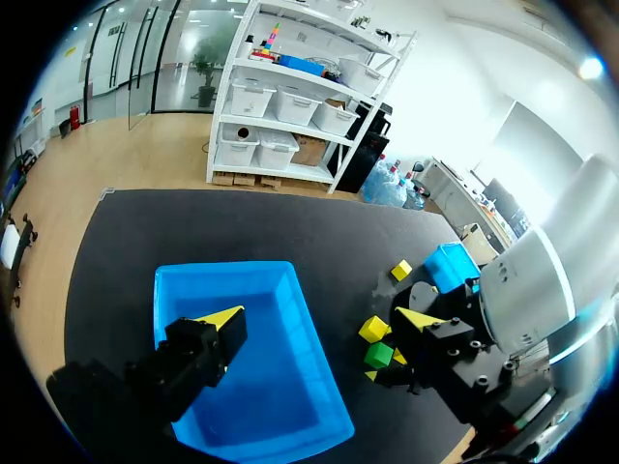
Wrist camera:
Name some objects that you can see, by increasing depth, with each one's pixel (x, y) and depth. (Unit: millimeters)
- green cube: [378, 355]; 253 mm
- yellow cube: [374, 329]; 283 mm
- yellow cube: [400, 271]; 407 mm
- small blue bin: [450, 266]; 424 mm
- small blue bin: [306, 66]; 981 mm
- clear plastic storage box: [250, 97]; 1030 mm
- clear plastic storage box: [357, 75]; 1100 mm
- white storage shelf: [338, 88]; 1136 mm
- clear plastic storage box: [295, 106]; 1193 mm
- white storage shelf: [269, 120]; 1196 mm
- clear plastic storage box: [232, 150]; 1287 mm
- clear plastic storage box: [329, 118]; 1341 mm
- clear plastic storage box: [277, 149]; 1396 mm
- cardboard box: [225, 179]; 1427 mm
- cardboard box: [311, 151]; 1659 mm
- white storage shelf: [319, 173]; 1767 mm
- large plastic water bottle: [376, 176]; 1899 mm

